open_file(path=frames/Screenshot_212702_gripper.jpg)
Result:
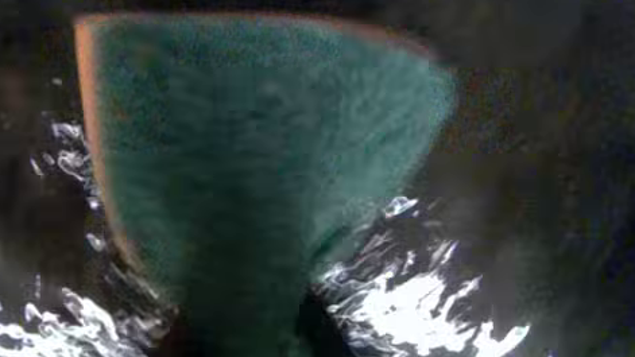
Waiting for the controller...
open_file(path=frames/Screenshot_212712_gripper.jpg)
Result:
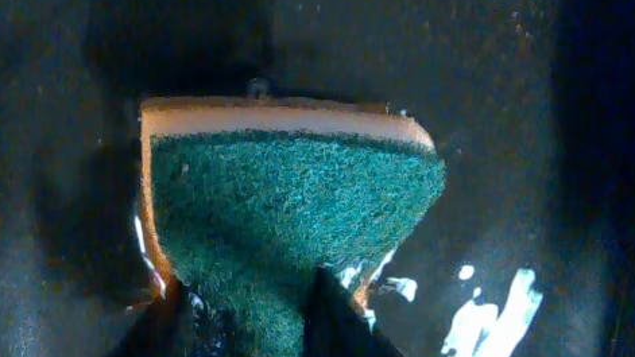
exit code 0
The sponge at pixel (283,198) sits 2.9cm from the gripper's fingertips.
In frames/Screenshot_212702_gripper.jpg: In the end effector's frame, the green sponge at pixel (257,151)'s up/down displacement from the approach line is 3.2cm up.
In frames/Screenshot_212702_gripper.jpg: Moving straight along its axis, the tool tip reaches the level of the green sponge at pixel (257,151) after 0.6cm.
